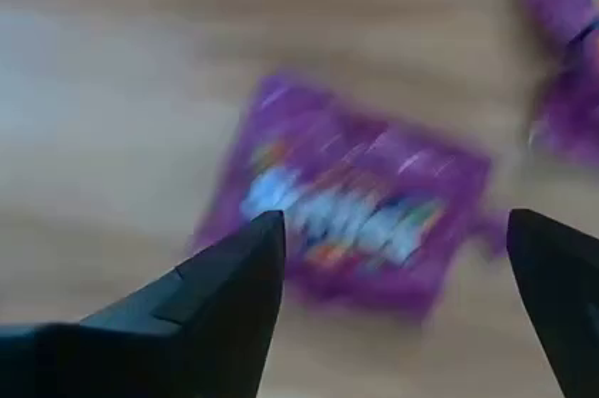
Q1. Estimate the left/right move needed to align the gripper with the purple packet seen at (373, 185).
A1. Left 0.7 cm

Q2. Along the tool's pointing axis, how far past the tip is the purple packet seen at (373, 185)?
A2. Approx. 3.6 cm

